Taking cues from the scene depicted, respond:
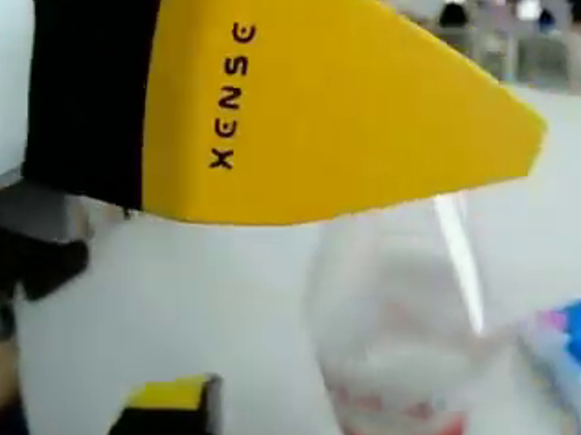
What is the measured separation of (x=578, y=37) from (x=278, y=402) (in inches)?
94.62

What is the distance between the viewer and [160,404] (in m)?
0.098

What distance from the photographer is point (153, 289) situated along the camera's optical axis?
341 mm

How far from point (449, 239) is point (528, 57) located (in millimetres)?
2702

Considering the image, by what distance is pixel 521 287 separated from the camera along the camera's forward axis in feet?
0.806

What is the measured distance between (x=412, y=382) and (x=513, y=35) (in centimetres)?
345.2

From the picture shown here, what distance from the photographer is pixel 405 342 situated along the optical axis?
8.4cm

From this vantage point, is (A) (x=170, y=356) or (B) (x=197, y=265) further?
(B) (x=197, y=265)

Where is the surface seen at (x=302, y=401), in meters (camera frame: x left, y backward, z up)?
(-0.001, -0.209, -0.105)

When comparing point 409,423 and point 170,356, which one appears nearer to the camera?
point 409,423

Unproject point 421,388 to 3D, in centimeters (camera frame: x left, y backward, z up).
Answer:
(-2.9, -8.4, -4.2)

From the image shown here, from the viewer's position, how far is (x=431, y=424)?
0.089m

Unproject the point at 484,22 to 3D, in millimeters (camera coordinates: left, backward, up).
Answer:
(-1477, -2635, 1638)

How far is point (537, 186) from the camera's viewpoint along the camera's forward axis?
0.378 meters

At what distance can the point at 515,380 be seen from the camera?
180mm

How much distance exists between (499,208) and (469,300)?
1.044 ft

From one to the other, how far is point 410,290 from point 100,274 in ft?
1.254

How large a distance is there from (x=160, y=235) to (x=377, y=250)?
0.385 metres

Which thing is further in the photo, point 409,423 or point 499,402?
point 499,402

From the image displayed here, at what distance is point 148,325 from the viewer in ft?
0.974

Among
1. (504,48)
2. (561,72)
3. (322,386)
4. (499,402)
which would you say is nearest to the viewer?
(499,402)

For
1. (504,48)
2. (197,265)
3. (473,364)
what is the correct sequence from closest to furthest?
(473,364), (197,265), (504,48)

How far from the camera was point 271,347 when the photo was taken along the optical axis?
0.252 meters
